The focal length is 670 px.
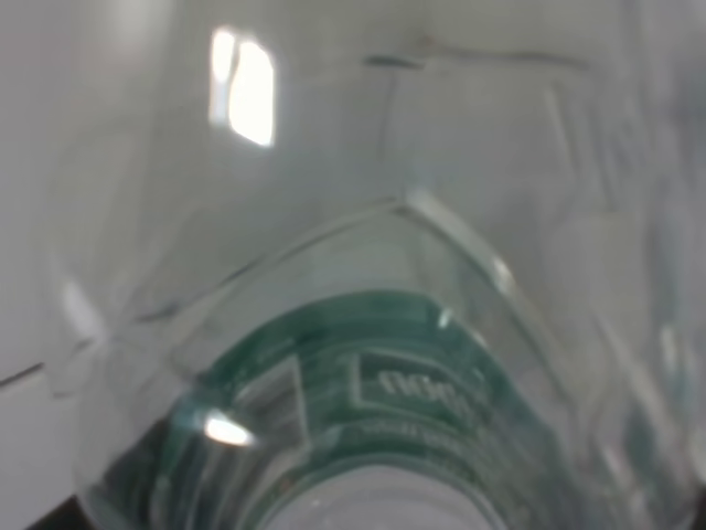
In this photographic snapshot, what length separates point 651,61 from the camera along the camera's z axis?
36.3cm
